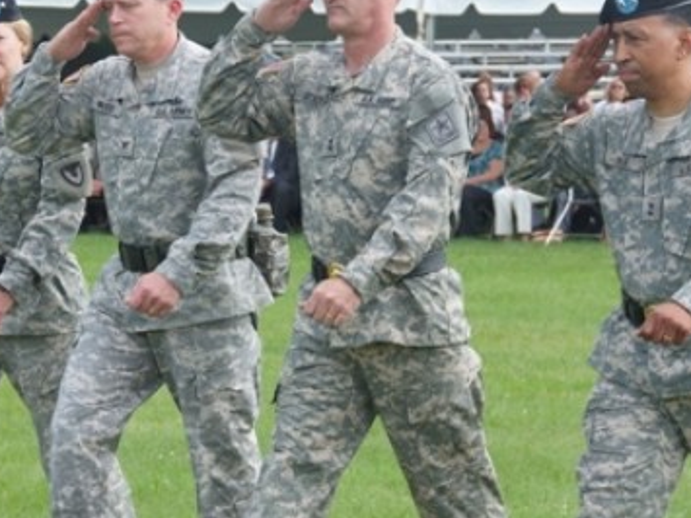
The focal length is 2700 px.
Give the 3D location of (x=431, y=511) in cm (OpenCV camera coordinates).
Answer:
(25, 74, 794)

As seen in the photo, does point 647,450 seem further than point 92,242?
No

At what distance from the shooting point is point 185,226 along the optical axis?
27.7ft

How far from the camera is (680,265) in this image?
24.1 ft

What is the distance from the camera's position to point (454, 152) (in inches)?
300

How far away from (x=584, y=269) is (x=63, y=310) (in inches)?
582

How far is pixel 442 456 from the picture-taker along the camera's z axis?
7.85 m

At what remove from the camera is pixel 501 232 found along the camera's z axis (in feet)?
91.6

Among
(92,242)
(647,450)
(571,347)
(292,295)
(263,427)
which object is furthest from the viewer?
(92,242)

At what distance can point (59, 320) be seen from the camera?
910cm

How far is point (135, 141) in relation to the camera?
27.8 ft

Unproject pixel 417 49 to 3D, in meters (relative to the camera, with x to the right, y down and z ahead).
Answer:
(0.21, -0.60, 7.78)

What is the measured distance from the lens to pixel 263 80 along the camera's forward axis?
26.0 ft

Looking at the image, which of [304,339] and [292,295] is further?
[292,295]

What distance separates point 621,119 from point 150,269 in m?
1.70

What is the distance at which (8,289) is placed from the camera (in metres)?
8.84

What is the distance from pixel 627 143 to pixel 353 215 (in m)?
0.83

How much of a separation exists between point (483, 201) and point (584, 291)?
6.95m

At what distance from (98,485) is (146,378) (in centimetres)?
37

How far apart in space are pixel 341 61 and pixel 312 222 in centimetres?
48

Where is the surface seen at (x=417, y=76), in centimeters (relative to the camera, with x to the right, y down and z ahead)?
(20, -52, 768)

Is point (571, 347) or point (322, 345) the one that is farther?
point (571, 347)

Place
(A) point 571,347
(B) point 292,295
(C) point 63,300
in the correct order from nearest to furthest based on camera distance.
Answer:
(C) point 63,300 < (A) point 571,347 < (B) point 292,295
